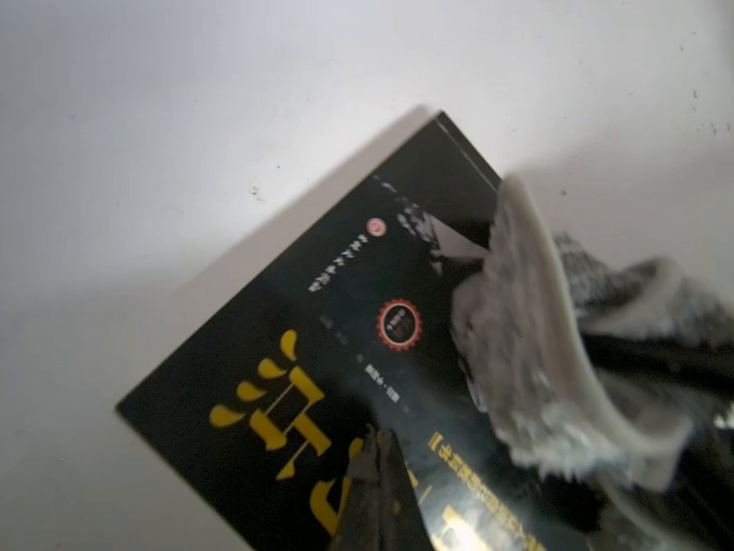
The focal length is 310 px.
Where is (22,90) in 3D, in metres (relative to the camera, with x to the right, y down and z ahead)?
(-0.107, -0.054, 0.098)

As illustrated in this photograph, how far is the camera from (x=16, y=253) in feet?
0.302

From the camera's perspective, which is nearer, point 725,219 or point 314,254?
point 314,254

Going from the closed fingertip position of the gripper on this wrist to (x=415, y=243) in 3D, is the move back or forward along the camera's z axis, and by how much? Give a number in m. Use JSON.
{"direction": "forward", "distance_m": 0.021}

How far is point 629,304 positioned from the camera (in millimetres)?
81

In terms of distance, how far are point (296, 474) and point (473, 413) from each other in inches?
2.53

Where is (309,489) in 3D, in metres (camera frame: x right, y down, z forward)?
(-0.018, 0.065, 0.101)

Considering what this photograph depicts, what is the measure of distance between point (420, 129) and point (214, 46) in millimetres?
85

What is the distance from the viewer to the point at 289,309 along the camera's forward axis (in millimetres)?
106

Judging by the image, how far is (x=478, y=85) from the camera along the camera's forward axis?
0.145 metres

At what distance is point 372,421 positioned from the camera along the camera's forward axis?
0.353 ft

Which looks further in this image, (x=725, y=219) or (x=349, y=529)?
(x=725, y=219)

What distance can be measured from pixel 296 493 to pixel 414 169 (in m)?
0.116

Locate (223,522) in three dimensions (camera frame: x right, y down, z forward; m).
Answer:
(-0.044, 0.071, 0.097)

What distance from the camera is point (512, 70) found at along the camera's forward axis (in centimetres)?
15.2

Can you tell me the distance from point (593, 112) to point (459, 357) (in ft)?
0.488

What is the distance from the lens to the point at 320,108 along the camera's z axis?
12.3cm

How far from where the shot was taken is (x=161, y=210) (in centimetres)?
10.3

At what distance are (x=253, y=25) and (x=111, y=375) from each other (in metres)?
0.127

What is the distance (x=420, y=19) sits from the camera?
0.468ft

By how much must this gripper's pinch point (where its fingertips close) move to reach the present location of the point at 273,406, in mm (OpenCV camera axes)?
(-33, -9, 6)

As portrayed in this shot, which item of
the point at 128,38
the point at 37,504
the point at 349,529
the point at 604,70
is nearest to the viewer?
the point at 349,529

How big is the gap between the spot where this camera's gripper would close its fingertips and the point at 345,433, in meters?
0.014

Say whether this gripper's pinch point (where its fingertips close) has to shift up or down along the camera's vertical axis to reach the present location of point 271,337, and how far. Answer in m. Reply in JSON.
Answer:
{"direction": "up", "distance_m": 0.030}

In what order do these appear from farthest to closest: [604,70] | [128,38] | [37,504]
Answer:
[604,70]
[128,38]
[37,504]

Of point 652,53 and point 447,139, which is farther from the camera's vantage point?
point 652,53
